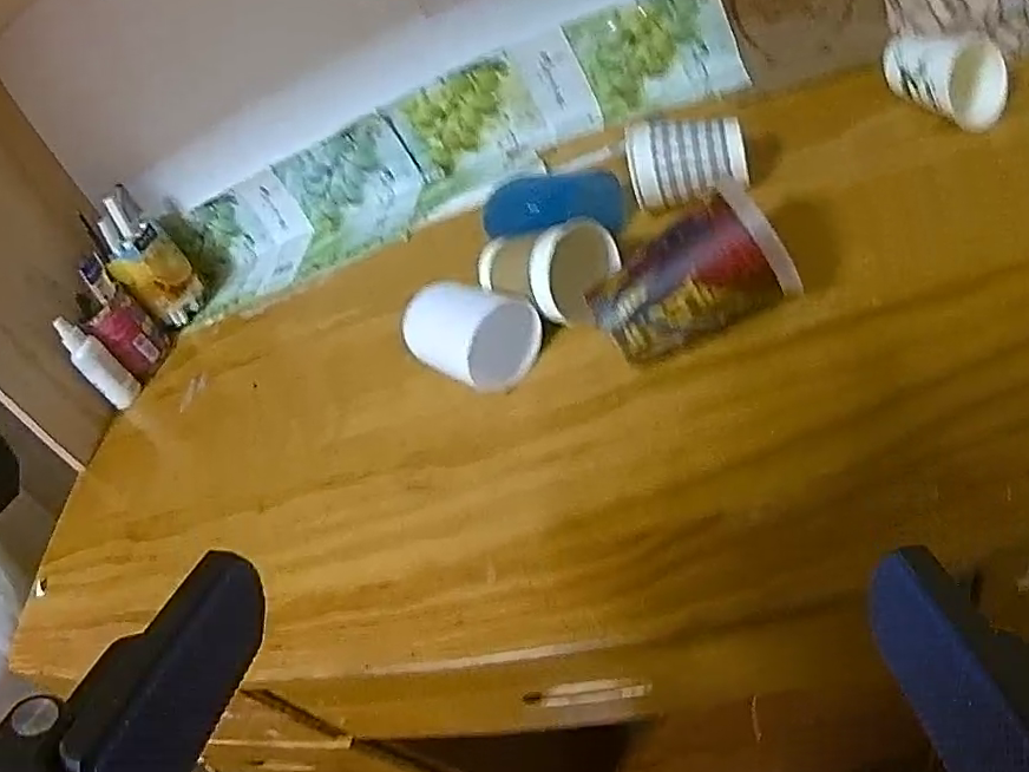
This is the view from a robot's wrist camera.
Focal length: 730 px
Q: If someone said the white cup located at (483,338) is to the right of the brown-sleeved paper cup located at (719,263) in this photo, would they be wrong? Answer in JSON.
A: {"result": "yes"}
Q: If someone pokes the right side of the brown-sleeved paper cup located at (719,263) from the camera's perspective, does it slide farther or closer with respect to the white cup located at (483,338)? Answer in JSON.
A: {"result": "closer"}
